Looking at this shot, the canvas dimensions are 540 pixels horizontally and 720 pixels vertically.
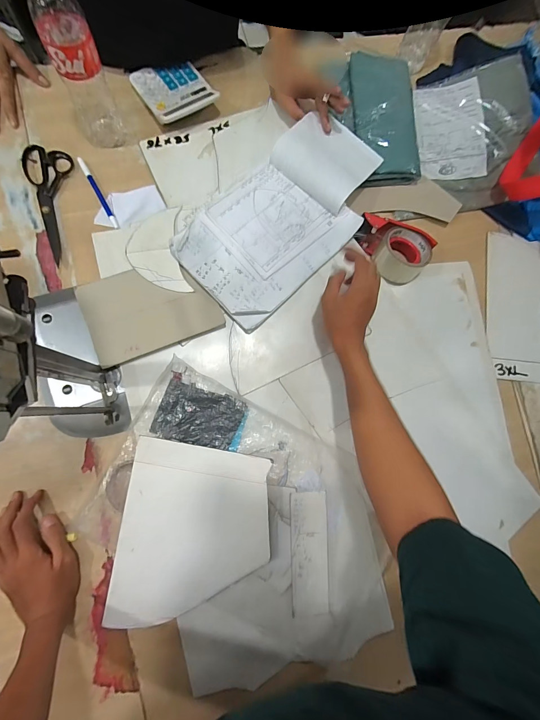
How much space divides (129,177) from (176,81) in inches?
7.95

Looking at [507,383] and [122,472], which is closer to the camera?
[122,472]

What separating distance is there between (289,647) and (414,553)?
1.069 ft

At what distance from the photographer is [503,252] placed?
25.56 inches

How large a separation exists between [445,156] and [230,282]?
52.7 centimetres

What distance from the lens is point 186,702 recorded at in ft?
1.560

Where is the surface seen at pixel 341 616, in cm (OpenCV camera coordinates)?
(11.6, 41.6, 51.4)

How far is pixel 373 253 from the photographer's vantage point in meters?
0.604

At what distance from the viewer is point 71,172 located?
1.829 ft

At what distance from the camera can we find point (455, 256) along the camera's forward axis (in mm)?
647

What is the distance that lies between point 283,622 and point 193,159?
81.1 centimetres

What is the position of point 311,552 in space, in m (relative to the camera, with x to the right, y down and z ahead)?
(0.067, 0.306, 0.502)

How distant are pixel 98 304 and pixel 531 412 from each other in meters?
0.818

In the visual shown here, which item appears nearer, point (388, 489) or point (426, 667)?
point (426, 667)

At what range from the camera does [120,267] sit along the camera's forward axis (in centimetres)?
53.5

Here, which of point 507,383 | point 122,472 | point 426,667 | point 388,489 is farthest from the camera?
point 507,383

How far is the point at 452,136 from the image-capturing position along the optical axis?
0.652 m

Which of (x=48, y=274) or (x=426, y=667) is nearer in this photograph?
(x=426, y=667)

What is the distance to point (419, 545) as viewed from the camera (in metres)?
0.326

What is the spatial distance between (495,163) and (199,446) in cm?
80.0

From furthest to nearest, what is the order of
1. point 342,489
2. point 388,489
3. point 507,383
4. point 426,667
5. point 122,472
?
1. point 507,383
2. point 342,489
3. point 122,472
4. point 388,489
5. point 426,667

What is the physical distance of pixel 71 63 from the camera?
17.45 inches

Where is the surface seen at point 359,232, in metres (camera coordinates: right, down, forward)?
(0.162, -0.231, 0.574)
